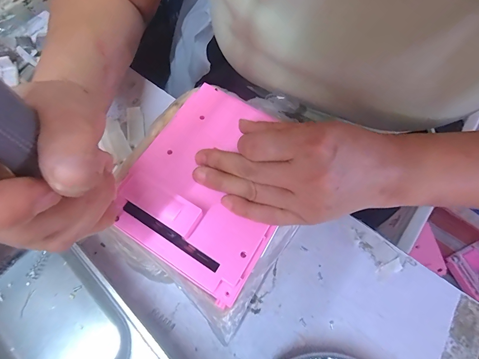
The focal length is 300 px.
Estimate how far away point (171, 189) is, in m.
0.231
